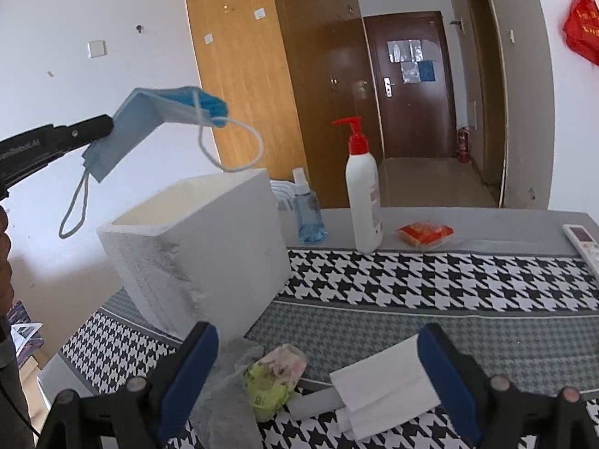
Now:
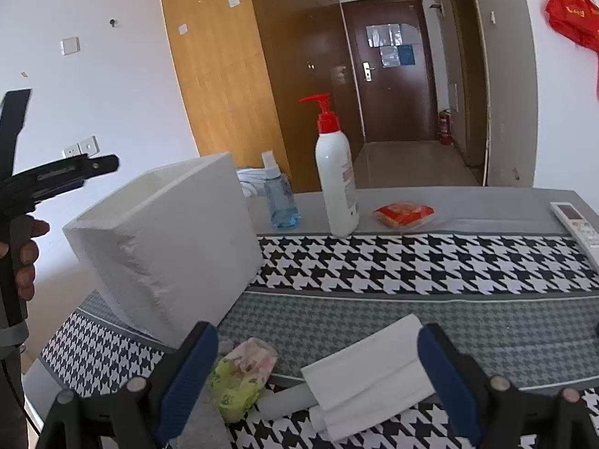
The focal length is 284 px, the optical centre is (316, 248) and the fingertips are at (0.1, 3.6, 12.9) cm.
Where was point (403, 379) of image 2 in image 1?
[422, 386]
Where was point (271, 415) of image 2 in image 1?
[299, 415]
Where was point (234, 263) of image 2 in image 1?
[266, 273]
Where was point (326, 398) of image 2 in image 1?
[353, 401]
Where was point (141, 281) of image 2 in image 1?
[181, 286]
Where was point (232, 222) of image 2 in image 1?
[266, 235]
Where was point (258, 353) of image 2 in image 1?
[289, 358]
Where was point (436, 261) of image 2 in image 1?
[454, 279]
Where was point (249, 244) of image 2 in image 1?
[281, 257]
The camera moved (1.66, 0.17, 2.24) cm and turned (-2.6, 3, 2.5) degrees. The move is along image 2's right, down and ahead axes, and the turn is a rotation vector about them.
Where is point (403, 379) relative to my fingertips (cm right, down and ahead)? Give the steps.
In image 1: (422, 386)
Lens distortion: too large to triangulate
Estimated depth ≈ 19.7 cm
Right of the camera ≈ 6.7 cm
Down from the camera ≈ 10.2 cm
From the fingertips = (right, down, depth) - fingertips = (6.7, 10.2, 19.7) - (0.1, 3.6, 12.9) = (6.6, 6.6, 6.8) cm
Would closing now pinch that exact spot? no
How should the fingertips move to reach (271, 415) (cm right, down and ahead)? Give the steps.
In image 1: (299, 415)
Lens distortion: too large to triangulate
Estimated depth ≈ 19.6 cm
Right of the camera ≈ -3.7 cm
Down from the camera ≈ 13.3 cm
From the fingertips = (right, down, depth) - fingertips = (-3.7, 13.3, 19.6) - (0.1, 3.6, 12.9) = (-3.8, 9.7, 6.7) cm
Would closing now pinch that exact spot? no
